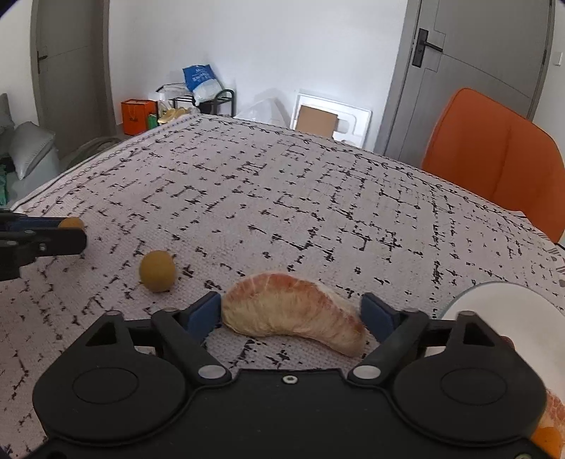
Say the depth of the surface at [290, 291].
about 0.134 metres

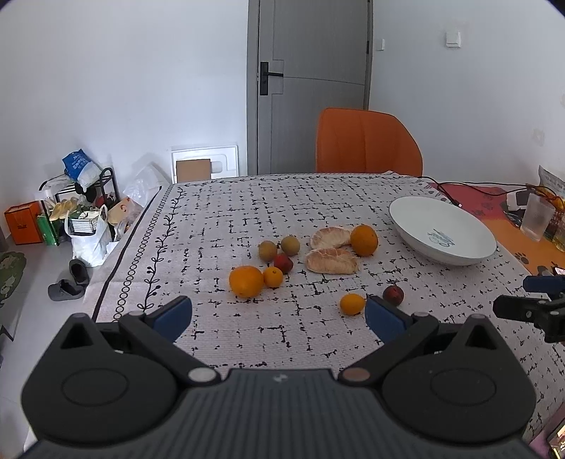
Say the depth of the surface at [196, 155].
about 1.645 metres

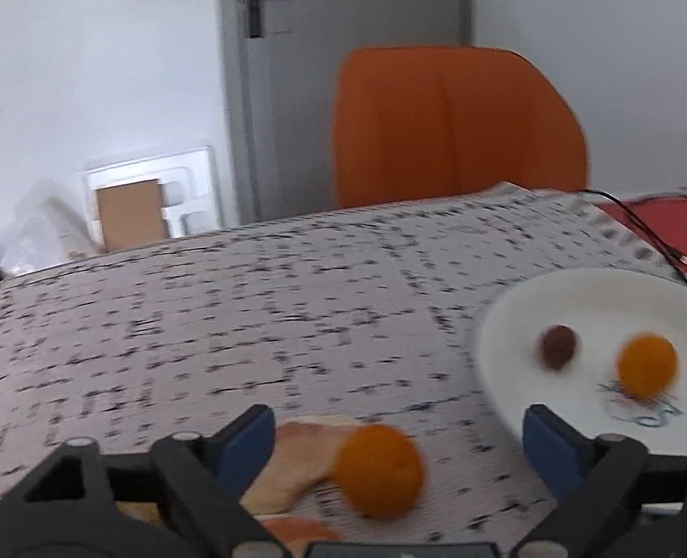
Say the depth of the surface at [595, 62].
about 1.002 metres

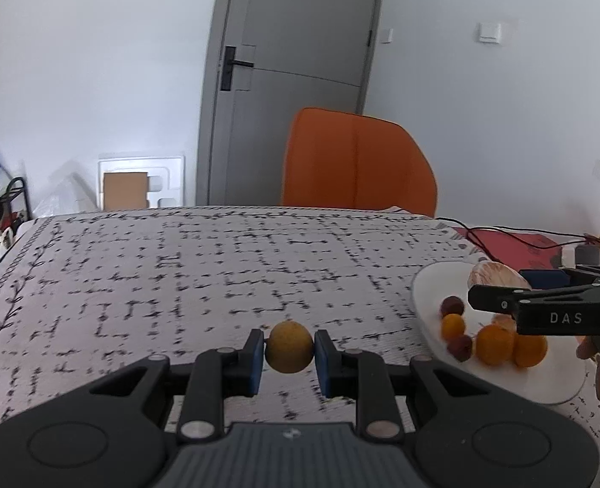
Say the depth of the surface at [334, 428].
about 0.058 metres

